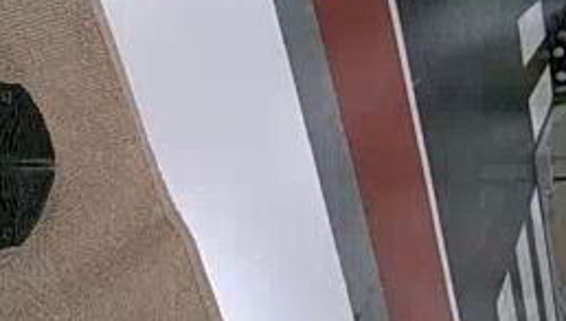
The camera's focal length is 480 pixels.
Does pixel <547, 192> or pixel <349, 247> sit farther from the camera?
Pixel <547, 192>.
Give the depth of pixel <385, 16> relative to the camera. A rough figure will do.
Somewhere near 270 centimetres.
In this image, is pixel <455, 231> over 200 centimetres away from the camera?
yes
